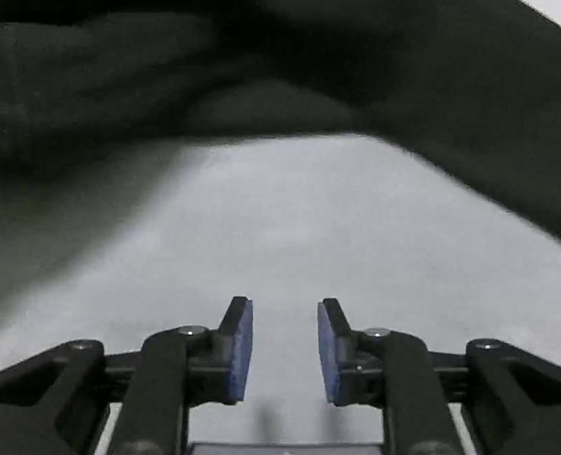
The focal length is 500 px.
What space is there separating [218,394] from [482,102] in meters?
0.242

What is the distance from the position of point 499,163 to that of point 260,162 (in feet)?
0.452

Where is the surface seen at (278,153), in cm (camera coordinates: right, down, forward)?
(-0.1, -4.4, 29.1)

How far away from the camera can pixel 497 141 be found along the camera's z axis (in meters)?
0.263

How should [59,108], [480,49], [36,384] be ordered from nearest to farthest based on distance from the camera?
[36,384]
[59,108]
[480,49]

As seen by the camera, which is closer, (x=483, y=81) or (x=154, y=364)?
(x=154, y=364)

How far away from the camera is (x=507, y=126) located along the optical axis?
0.264 m

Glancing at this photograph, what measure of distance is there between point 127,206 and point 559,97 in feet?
0.884

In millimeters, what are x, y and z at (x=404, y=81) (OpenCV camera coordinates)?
(73, -85, 276)

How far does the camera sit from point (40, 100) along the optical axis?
0.214 metres

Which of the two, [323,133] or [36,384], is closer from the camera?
[36,384]

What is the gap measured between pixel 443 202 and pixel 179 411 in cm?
21.9

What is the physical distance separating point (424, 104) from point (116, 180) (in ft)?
0.626

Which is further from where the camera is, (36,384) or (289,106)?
(289,106)

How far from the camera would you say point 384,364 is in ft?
0.283

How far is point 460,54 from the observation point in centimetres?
26.7

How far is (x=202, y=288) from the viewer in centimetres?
25.0

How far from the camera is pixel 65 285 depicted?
0.260 metres

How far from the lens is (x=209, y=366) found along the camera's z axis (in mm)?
91

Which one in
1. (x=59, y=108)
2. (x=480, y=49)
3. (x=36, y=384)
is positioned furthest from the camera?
(x=480, y=49)

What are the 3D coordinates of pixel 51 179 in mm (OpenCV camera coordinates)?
(-151, -29, 304)

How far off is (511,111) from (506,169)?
0.126ft

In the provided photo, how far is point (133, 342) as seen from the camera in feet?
0.781
